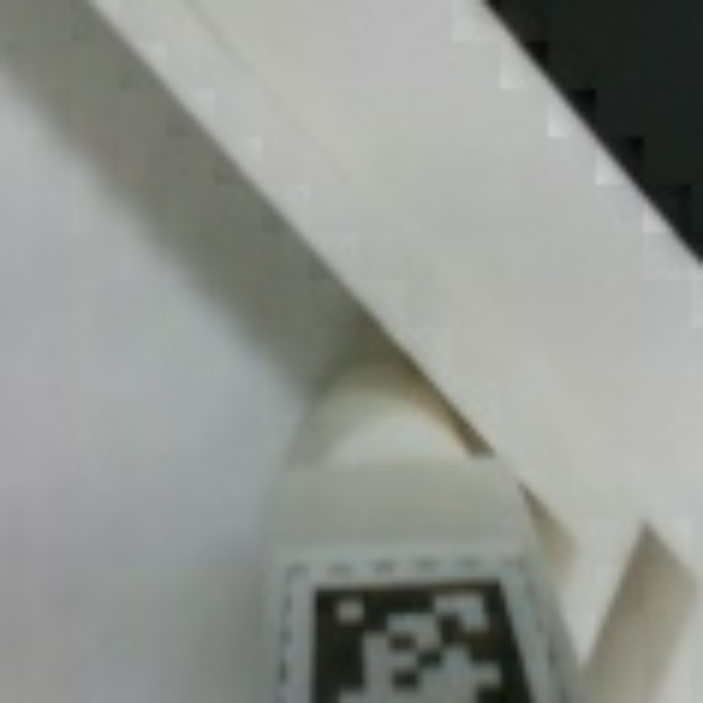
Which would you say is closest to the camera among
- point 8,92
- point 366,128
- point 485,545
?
point 485,545

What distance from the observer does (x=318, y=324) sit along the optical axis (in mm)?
149

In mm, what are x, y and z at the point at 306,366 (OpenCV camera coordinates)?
(-7, 1, 150)

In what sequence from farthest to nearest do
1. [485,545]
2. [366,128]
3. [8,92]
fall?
[8,92] → [366,128] → [485,545]

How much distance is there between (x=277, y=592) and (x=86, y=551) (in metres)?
0.072

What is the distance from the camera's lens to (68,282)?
5.82 inches

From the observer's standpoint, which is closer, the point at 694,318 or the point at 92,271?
the point at 694,318

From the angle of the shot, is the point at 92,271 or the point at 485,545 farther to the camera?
the point at 92,271

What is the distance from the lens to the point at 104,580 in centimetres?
15.3

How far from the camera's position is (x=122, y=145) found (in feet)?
0.479

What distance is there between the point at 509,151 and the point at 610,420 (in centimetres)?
2.5

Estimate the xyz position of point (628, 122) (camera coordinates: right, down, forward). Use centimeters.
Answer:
(4.4, -2.0, 14.9)

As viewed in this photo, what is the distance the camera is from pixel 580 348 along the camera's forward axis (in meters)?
0.124

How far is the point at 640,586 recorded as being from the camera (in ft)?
0.443

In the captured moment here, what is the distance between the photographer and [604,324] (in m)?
0.124

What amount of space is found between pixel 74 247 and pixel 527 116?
0.071 meters

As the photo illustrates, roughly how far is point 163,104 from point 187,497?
0.115 ft

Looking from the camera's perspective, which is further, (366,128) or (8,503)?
(8,503)

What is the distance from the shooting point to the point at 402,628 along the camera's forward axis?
8.5 cm

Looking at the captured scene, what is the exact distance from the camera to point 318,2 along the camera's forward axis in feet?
0.388

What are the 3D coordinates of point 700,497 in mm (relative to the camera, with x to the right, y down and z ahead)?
(47, 11, 127)

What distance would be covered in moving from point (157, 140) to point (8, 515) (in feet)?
0.137
